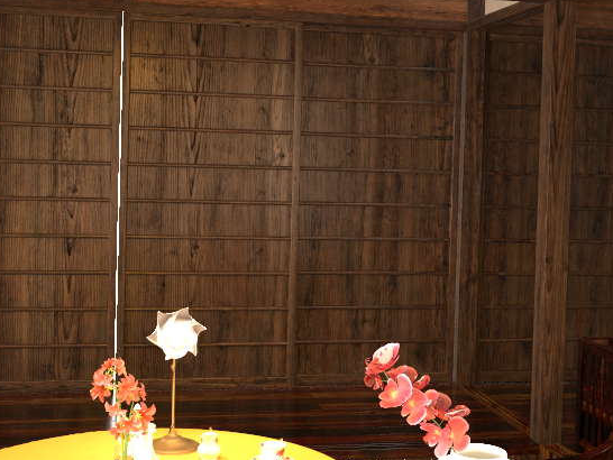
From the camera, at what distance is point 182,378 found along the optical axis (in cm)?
539

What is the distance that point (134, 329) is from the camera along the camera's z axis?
5342 millimetres

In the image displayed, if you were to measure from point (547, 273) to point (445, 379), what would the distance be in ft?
4.68

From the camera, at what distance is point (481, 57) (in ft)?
18.2

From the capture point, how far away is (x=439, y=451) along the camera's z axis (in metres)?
1.87

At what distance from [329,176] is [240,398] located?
1.29m

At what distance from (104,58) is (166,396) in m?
1.79

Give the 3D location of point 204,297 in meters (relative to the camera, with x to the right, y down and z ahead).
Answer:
(-0.55, 0.36, 5.40)

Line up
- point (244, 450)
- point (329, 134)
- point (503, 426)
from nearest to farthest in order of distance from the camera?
1. point (244, 450)
2. point (503, 426)
3. point (329, 134)

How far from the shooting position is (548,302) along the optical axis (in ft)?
14.7

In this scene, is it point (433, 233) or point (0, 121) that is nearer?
point (0, 121)

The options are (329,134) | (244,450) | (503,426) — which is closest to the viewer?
(244,450)

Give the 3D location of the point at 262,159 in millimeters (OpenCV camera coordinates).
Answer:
(-240, -382, 5395)

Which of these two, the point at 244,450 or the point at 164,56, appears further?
the point at 164,56

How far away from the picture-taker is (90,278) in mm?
5283

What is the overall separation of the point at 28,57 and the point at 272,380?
84.5 inches

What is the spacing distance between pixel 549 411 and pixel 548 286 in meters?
0.57

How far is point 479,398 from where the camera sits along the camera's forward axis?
535cm

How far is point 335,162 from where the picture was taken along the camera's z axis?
5512 millimetres

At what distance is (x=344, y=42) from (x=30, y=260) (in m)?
2.05

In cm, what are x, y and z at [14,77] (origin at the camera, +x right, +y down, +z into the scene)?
(-151, -79, 513)

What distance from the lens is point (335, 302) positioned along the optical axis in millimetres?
5573

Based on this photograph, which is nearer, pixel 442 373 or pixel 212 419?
pixel 212 419
